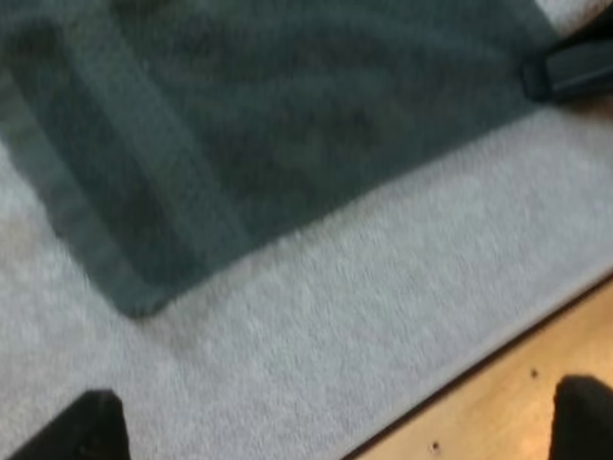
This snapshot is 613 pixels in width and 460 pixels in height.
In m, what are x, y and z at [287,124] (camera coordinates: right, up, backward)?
(-0.009, 0.053, -0.385)

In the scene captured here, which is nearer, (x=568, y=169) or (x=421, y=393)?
(x=421, y=393)

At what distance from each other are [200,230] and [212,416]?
0.278 feet

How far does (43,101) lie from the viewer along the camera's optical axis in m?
0.351

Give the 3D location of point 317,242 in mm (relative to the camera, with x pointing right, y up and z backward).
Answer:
(6, -6, -375)

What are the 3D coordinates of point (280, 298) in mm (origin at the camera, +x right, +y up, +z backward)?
(-12, -32, -362)

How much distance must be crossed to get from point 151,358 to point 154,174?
0.278ft

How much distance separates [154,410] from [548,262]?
0.221 m

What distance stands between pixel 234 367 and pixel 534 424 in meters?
0.155

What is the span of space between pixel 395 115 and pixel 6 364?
22.4 cm

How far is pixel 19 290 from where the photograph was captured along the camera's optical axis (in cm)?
32.7

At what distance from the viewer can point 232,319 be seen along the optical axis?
35.2 centimetres

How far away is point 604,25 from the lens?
410 millimetres

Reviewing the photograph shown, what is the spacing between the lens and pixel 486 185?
41.4 centimetres

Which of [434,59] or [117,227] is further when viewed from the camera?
[434,59]

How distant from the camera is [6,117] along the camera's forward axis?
13.57 inches

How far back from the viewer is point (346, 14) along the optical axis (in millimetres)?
413

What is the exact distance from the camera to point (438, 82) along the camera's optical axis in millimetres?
420

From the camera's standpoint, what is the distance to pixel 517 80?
17.26 inches

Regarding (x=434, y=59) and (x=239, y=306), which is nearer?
(x=239, y=306)

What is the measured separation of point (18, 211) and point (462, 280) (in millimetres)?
216
